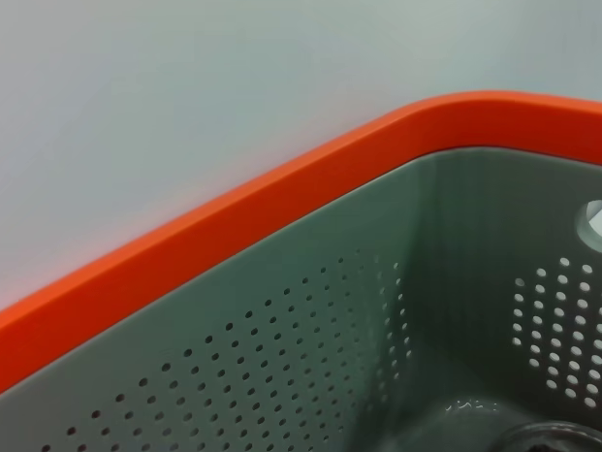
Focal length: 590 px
Q1. Where along the depth axis is point [260, 196], counting from the camera? No need to be exact.
A1. From the look of it, point [260, 196] is 9 inches from the camera.

Q2. Where along the depth axis is point [457, 340], counting from the camera? No need to be exact.
A2. From the look of it, point [457, 340] is 13 inches from the camera.

Q3. Where along the depth axis is point [52, 284], counting from the camera? No need to be exact.
A3. From the look of it, point [52, 284] is 8 inches from the camera.

